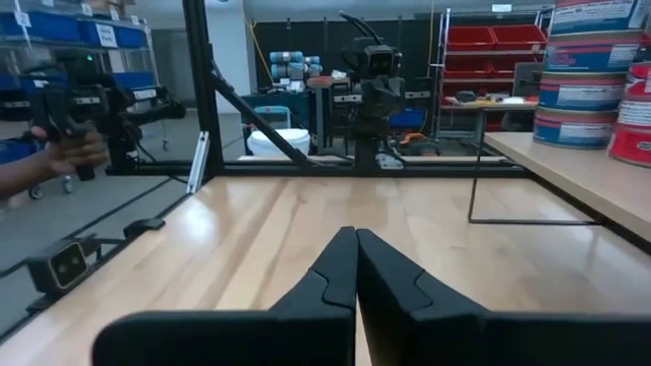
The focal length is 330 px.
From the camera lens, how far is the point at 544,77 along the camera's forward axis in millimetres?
400

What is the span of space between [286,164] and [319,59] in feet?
10.925

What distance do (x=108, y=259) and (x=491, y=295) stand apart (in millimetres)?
493

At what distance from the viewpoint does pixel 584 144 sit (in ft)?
1.232

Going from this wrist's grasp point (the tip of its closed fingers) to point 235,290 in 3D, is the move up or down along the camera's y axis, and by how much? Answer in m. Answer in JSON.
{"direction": "down", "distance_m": 0.104}

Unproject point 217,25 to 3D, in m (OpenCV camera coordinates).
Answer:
(-1.491, -2.169, 4.430)

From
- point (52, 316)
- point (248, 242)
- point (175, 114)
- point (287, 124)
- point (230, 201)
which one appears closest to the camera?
point (52, 316)

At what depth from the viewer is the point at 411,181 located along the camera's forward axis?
0.735m

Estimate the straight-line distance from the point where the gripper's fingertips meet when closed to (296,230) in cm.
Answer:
42.1

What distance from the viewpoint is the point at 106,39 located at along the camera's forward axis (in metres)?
3.891

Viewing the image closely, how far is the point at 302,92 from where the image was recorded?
288.9 centimetres

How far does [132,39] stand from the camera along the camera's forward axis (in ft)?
14.409

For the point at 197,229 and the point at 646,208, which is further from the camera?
the point at 197,229

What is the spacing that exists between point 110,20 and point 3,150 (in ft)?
6.234

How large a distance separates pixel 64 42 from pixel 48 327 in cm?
438.1

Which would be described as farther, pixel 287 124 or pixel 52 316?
pixel 287 124

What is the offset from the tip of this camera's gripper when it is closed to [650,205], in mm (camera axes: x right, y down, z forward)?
(218, -4, 121)

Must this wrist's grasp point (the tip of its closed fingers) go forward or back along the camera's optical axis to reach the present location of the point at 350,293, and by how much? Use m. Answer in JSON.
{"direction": "back", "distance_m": 0.045}

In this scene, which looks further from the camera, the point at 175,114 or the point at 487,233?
the point at 175,114

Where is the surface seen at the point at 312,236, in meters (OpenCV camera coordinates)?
(-0.022, 0.078, 0.503)

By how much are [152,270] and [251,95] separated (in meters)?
2.722

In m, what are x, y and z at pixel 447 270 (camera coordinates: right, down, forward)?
(0.151, 0.107, 0.411)

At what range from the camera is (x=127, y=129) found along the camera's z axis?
2.454 ft

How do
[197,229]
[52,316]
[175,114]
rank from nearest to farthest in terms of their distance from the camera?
[52,316] < [197,229] < [175,114]

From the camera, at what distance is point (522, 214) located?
0.562 metres

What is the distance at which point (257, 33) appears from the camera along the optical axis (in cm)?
385.8
